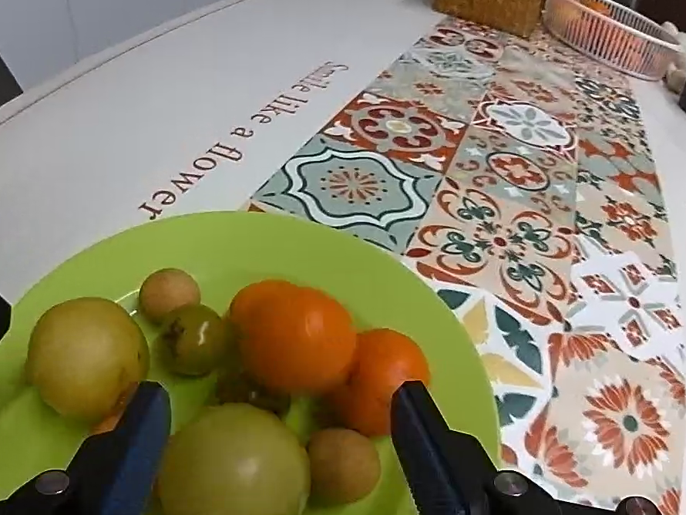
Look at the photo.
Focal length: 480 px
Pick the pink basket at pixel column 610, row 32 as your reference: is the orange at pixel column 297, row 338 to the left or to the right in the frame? left
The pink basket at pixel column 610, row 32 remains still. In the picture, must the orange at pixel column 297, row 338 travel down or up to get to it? up
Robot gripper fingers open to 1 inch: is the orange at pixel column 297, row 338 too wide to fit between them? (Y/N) Y
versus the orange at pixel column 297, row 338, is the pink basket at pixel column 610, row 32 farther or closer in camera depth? farther
